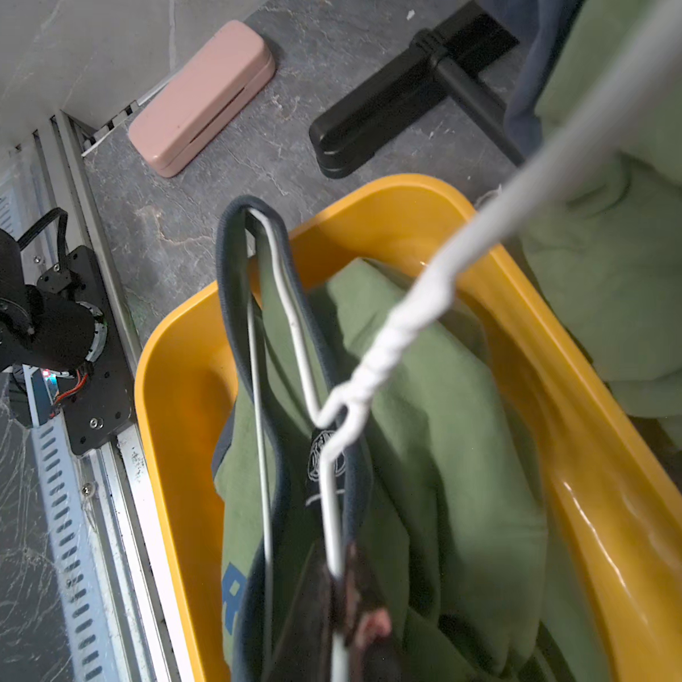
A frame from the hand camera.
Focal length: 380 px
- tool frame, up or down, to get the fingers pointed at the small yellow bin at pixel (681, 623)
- Down.
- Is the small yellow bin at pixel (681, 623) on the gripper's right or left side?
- Right.
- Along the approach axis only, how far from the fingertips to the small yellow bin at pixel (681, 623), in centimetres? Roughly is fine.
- 5 cm.
